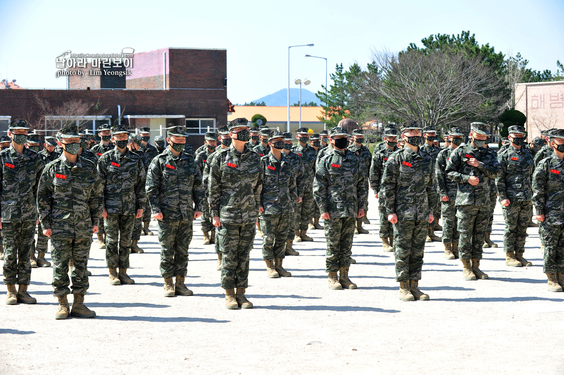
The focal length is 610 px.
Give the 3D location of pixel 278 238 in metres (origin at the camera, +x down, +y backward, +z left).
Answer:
(0.89, -10.53, 0.06)

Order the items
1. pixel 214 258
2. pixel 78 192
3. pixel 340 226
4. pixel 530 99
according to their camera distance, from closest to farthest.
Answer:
pixel 78 192, pixel 340 226, pixel 214 258, pixel 530 99

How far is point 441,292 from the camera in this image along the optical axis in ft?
30.1

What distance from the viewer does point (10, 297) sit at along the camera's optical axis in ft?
27.9

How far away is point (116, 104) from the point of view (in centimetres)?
4859

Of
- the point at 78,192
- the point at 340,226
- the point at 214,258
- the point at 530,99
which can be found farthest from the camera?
the point at 530,99

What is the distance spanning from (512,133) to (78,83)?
61.3m

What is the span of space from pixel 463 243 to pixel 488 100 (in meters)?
35.2

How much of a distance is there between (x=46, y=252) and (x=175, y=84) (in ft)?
129

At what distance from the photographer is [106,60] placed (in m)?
57.4

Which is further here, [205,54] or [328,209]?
[205,54]

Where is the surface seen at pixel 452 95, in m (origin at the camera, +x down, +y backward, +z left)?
(-6.24, -41.25, -11.59)

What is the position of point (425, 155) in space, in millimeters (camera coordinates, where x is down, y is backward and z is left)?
(-461, -8617, -2038)

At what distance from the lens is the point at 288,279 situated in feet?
33.6

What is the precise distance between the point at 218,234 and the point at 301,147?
22.8 feet

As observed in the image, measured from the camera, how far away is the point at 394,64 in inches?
1667

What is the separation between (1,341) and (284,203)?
16.6ft

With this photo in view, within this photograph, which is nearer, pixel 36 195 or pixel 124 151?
pixel 36 195

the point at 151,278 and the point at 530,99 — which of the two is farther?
the point at 530,99

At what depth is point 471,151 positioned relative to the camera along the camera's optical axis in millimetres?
9820

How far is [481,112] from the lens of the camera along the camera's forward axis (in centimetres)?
4234

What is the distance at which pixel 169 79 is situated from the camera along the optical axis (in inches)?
1991

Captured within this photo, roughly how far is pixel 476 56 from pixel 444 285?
3847 cm
